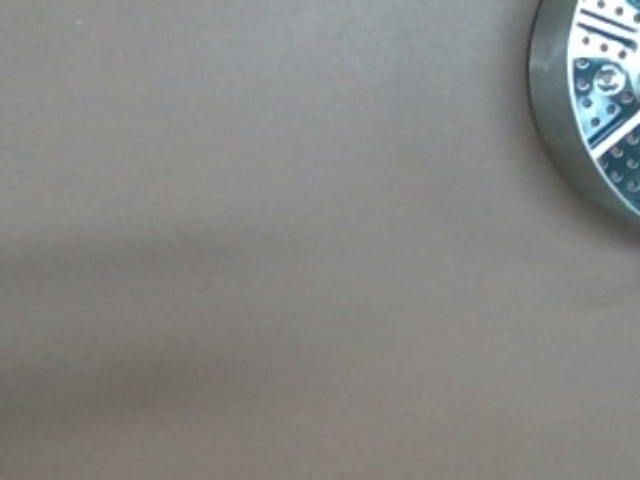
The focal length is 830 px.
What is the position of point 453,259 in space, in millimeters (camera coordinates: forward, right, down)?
(593, 94, 14)

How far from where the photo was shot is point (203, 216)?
578 mm

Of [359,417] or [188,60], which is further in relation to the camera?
[359,417]

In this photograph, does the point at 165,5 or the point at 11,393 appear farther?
the point at 11,393

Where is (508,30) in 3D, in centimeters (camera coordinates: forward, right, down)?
(57.0, 12.7, -14.1)

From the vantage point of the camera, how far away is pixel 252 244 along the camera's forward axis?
1.913 feet

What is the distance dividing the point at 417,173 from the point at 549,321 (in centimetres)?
14.5

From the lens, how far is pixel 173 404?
59.8 cm

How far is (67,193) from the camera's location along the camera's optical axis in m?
0.570

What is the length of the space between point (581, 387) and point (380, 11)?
1.005 feet

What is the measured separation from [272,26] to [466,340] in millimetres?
260

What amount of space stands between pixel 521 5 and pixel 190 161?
0.247 metres

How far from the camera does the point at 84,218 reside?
1.881 ft

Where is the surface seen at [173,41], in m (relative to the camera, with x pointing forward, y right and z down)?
(0.558, -0.099, -0.134)

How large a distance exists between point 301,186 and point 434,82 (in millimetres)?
115

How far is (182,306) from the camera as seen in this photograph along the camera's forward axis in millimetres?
587

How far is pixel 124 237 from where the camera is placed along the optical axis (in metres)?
0.577

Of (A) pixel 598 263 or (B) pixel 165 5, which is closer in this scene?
(B) pixel 165 5

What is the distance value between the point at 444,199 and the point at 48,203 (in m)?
0.278

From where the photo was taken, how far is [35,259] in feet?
1.890

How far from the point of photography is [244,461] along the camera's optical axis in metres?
0.609
